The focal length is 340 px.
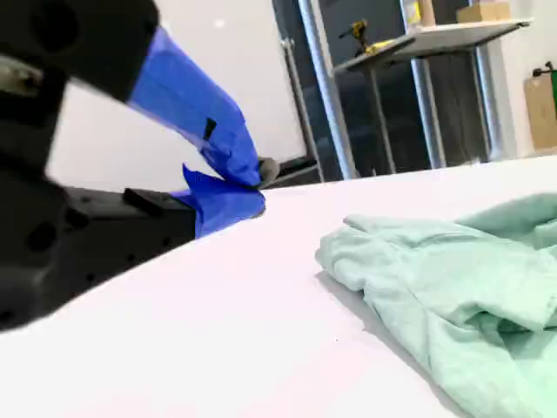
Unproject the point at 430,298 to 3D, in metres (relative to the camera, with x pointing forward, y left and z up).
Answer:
(0.154, -0.067, -0.038)

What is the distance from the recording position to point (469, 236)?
186 millimetres

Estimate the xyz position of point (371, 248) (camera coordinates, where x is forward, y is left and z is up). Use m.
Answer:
(0.199, -0.052, -0.020)

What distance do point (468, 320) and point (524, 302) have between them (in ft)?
0.074

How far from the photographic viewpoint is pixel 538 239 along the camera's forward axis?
174mm

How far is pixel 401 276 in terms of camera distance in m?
0.174

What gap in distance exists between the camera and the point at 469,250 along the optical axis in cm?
17.8

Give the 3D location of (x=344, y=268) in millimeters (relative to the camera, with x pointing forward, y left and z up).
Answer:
(198, -36, -32)

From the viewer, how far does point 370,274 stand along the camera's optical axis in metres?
0.184

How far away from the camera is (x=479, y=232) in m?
0.187

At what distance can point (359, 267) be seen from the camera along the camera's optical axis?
0.196 metres

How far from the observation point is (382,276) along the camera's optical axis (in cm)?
18.0

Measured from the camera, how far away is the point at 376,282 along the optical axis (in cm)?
17.5

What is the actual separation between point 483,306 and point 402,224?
0.085m
